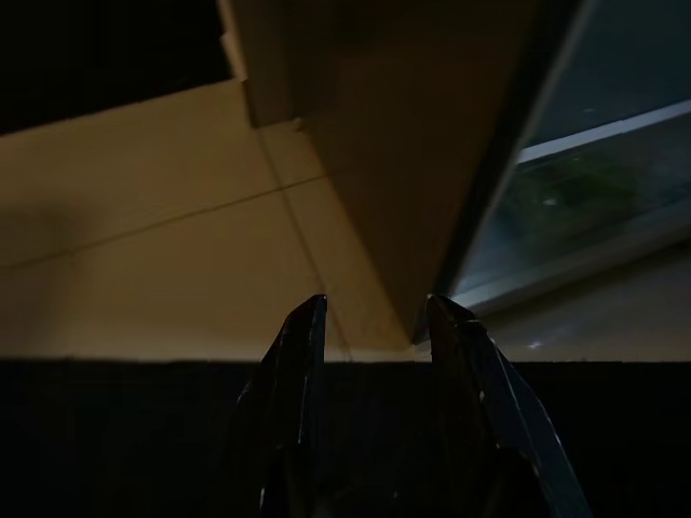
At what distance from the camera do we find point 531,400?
7.1cm

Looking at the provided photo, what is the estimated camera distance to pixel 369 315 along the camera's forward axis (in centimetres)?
59.5

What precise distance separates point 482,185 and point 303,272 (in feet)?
1.200

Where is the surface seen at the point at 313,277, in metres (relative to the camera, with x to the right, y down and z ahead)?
(-0.053, 0.027, 0.630)

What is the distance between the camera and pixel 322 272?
636 millimetres

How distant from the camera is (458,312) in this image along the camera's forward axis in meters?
0.097

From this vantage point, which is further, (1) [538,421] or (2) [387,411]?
(2) [387,411]

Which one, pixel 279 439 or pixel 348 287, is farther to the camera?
pixel 348 287

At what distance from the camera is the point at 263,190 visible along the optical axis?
733 millimetres

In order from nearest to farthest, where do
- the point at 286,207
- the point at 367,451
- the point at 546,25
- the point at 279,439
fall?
the point at 279,439 < the point at 546,25 < the point at 367,451 < the point at 286,207

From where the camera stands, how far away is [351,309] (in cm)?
60.1

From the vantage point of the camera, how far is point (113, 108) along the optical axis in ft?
2.723

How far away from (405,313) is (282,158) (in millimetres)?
381

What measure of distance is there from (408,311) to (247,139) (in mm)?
456

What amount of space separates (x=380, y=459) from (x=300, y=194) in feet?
1.417

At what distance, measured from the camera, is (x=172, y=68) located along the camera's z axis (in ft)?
2.914

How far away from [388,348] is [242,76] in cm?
51.8

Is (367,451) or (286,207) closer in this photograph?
(367,451)

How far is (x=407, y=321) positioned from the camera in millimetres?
562

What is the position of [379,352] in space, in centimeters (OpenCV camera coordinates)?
(3.8, 12.1, 56.3)

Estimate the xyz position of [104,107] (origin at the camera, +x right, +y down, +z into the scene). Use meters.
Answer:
(-0.481, -0.297, 0.833)

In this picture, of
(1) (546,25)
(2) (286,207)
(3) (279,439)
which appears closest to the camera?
(3) (279,439)

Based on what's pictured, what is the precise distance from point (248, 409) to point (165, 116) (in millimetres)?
868
